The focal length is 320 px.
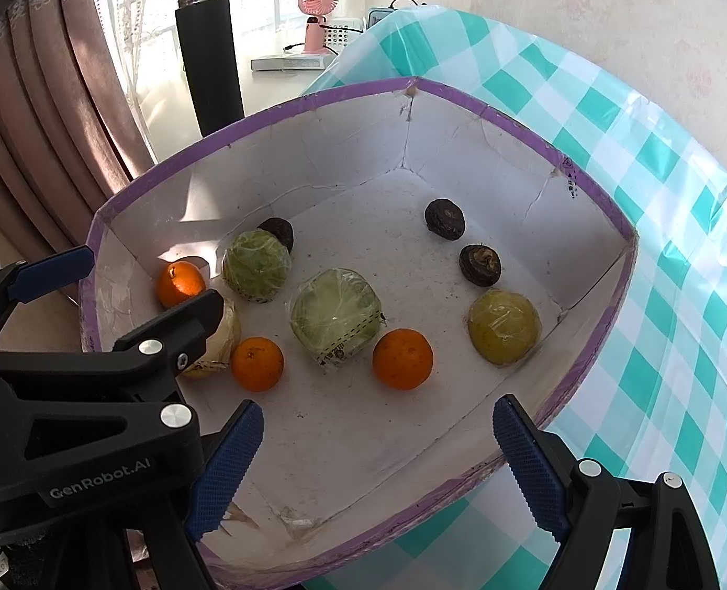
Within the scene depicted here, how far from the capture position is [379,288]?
0.883 feet

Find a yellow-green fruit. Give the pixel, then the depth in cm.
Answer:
(504, 326), 22.2 cm

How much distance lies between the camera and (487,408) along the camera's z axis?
0.206 m

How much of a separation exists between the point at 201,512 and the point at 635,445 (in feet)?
1.076

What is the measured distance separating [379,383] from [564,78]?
0.502m

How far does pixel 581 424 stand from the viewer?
207 mm

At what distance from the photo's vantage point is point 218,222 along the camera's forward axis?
0.855 feet

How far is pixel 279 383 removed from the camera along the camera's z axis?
22.7cm

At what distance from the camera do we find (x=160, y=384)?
0.070 m

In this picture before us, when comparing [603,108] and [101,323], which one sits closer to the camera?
[101,323]

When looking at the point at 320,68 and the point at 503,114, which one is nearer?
the point at 503,114

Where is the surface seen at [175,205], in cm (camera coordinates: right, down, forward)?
(-14.8, -7.3, 21.7)

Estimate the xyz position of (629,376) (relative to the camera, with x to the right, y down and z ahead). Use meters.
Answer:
(0.258, 0.074, 0.227)

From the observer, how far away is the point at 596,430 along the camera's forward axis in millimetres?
203

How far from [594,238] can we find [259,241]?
26.0cm

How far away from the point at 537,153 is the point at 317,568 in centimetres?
29.4

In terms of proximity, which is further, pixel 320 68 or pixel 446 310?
pixel 320 68

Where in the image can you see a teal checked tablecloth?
(691, 285)

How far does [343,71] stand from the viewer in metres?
0.248
